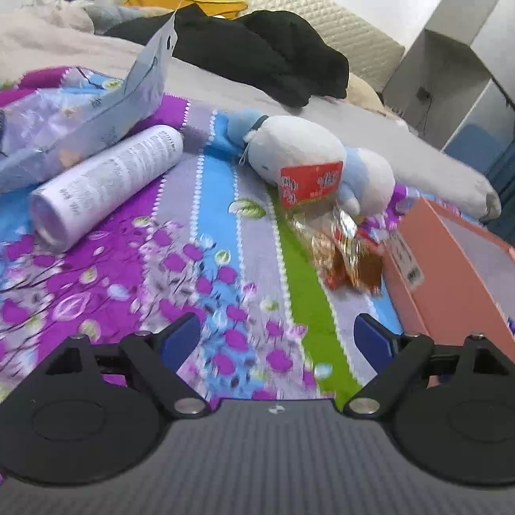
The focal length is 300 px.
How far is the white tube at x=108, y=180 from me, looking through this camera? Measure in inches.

~8.9in

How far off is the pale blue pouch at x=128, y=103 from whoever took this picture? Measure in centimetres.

~21.7cm

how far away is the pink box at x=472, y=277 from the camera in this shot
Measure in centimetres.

~25.8cm

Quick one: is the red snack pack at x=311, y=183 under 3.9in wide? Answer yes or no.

yes

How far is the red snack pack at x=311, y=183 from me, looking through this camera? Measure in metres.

~0.350m

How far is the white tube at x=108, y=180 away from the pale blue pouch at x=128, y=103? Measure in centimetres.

~7.2cm

